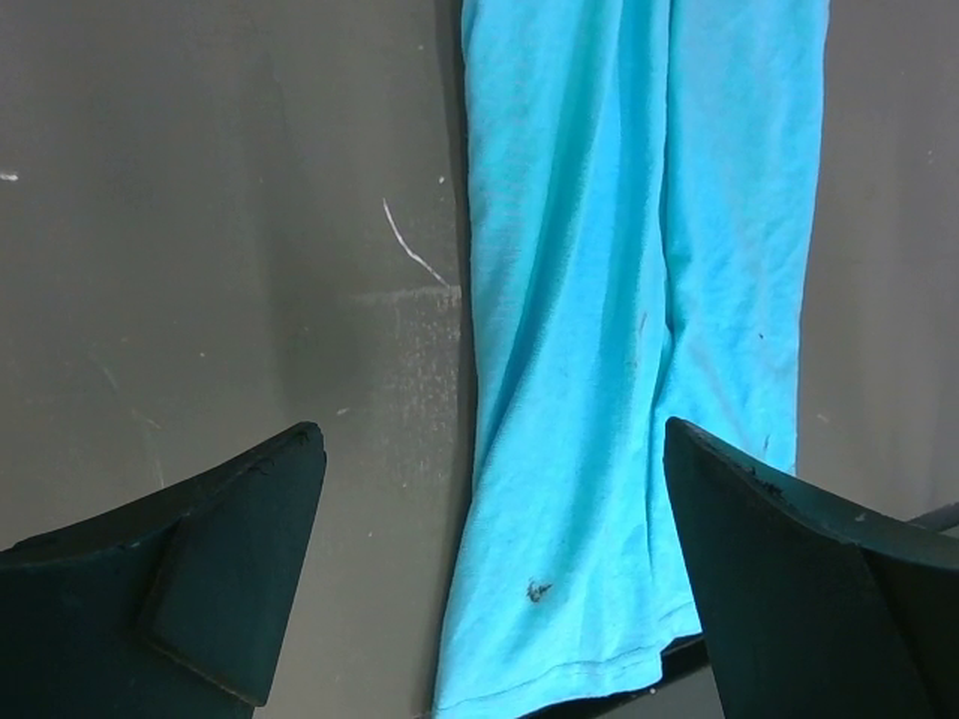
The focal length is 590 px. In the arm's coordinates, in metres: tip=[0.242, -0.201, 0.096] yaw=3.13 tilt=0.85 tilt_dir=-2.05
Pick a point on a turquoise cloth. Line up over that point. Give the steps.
Turquoise cloth: at (645, 134)
Going straight down, the gripper lands at: (395, 385)
Error right in the image ≈ 0.096 m
Error up in the image ≈ 0.096 m
Image right, in the arm's axes = (cos(yaw), sin(yaw)) = (cos(3.13), sin(3.13)) = (-1.000, 0.012)
Image up, in the arm's axes = (-sin(yaw), cos(yaw)) = (-0.012, -1.000)
Move = error right · image right + error up · image up = 0.096 · (-1.000, 0.012) + 0.096 · (-0.012, -1.000) = (-0.097, -0.095) m
Target = tip + move = (0.242, -0.201) + (-0.097, -0.095) = (0.145, -0.296) m
Length of the move = √((-0.097)² + (-0.095)²) = 0.136 m
Lined up to begin with (within 0.02 m)? 0.136 ≥ 0.02, so no
